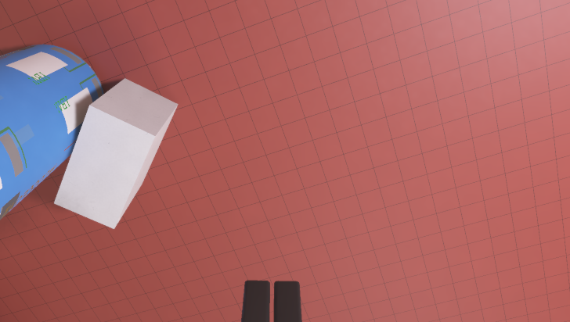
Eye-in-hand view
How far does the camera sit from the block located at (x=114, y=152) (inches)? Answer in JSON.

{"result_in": 7.4}

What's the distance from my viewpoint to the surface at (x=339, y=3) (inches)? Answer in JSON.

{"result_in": 8.2}

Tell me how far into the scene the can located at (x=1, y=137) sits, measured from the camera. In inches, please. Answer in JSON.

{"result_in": 5.5}

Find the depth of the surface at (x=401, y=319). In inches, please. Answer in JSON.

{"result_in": 11.4}

